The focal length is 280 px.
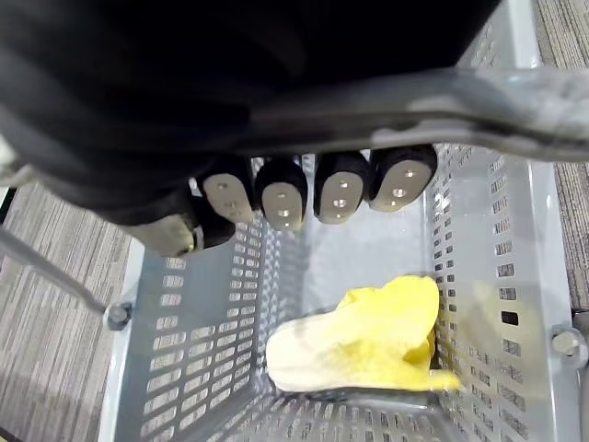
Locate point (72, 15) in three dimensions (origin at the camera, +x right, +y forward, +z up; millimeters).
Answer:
(-30, 38, 30)

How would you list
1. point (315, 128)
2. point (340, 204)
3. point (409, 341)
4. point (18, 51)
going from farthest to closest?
point (409, 341) > point (340, 204) > point (315, 128) > point (18, 51)

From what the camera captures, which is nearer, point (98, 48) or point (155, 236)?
point (98, 48)

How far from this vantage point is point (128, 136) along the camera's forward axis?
5.2cm

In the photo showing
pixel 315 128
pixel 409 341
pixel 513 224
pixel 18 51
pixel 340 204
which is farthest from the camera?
pixel 409 341

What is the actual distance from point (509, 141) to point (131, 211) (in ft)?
0.290

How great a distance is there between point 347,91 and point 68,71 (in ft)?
0.162

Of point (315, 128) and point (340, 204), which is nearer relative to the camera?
point (315, 128)

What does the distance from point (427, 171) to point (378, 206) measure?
0.92 inches

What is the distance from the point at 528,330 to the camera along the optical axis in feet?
0.403

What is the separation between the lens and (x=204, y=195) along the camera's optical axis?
8.9 cm

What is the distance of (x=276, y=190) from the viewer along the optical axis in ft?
0.269

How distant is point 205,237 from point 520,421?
183mm

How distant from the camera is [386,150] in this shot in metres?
0.073

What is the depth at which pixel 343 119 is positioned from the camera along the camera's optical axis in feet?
0.199

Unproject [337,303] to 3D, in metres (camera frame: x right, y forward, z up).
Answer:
(0.059, 0.326, -0.084)

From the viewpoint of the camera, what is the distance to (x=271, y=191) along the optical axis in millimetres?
82

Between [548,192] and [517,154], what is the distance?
102 mm

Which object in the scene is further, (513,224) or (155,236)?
(513,224)

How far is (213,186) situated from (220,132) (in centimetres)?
2.3

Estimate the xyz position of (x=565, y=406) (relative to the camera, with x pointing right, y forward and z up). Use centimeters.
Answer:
(10.9, 10.5, -6.8)

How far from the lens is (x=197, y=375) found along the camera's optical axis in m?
0.240

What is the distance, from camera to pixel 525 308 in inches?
4.93
